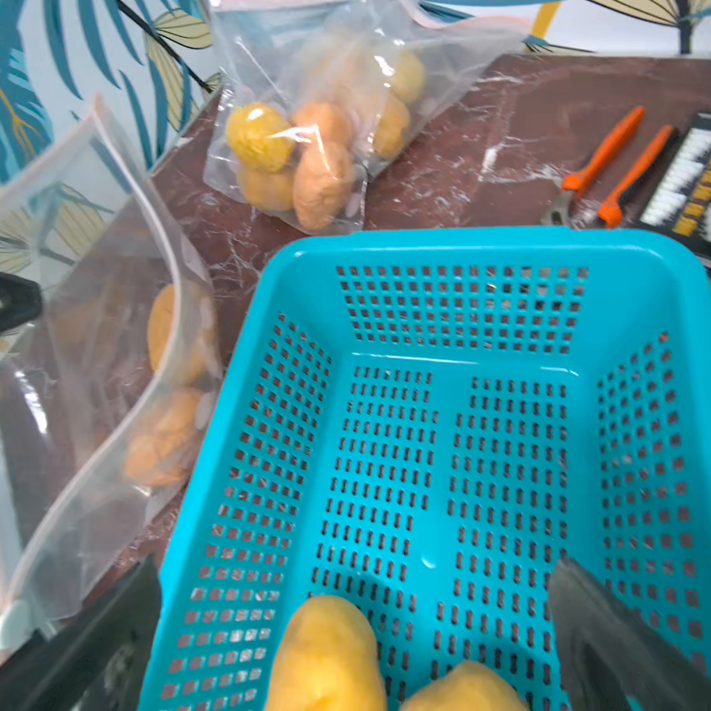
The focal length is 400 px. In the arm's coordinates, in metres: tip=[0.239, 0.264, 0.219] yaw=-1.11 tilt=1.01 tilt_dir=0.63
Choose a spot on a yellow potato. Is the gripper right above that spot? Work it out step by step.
Yellow potato: pixel (323, 675)
Going straight down, the gripper lands at: (433, 594)
Offset right in the picture ~ -0.055 m
Offset up in the picture ~ -0.035 m
Picture right, in the arm's axes = (cos(yaw), sin(yaw)) = (cos(-1.11), sin(-1.11)) = (0.445, -0.896)
Picture up, in the arm's axes = (-sin(yaw), cos(yaw)) = (0.896, 0.445)
Move = offset right * picture right + offset up * picture up = -0.055 * (0.445, -0.896) + (-0.035) * (0.896, 0.445) = (-0.056, 0.034) m
New position = tip + move = (0.239, 0.264) + (-0.056, 0.034) = (0.183, 0.298) m
Length of the move = sqrt((-0.056)**2 + 0.034**2) = 0.066 m
Lined up (within 0.02 m)? 0.066 >= 0.02, so no
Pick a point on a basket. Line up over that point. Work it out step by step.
Basket: pixel (474, 410)
Going straight down, the gripper lands at: (433, 594)
Offset right in the picture ~ 0.043 m
Offset up in the picture ~ 0.116 m
Picture right, in the arm's axes = (cos(yaw), sin(yaw)) = (cos(-1.11), sin(-1.11)) = (0.445, -0.896)
Picture up, in the arm's axes = (-sin(yaw), cos(yaw)) = (0.896, 0.445)
Move = offset right * picture right + offset up * picture up = 0.043 * (0.445, -0.896) + 0.116 * (0.896, 0.445) = (0.123, 0.013) m
New position = tip + move = (0.239, 0.264) + (0.123, 0.013) = (0.362, 0.277) m
Length of the move = sqrt(0.123**2 + 0.013**2) = 0.124 m
Lined up to begin with (within 0.02 m)? 0.124 >= 0.02, so no
